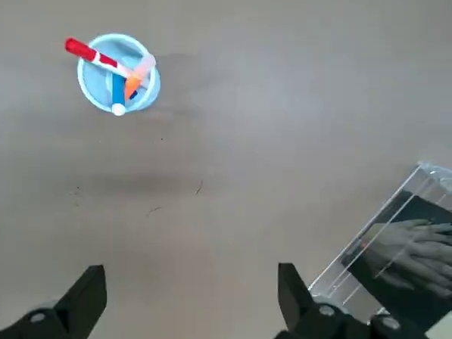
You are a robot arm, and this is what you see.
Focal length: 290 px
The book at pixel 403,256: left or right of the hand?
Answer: Right.
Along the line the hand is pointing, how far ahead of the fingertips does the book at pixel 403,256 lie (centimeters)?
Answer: 25.8 cm.
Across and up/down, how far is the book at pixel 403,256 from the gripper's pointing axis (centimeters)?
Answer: Right by 28.9 cm, then down by 11.1 cm.
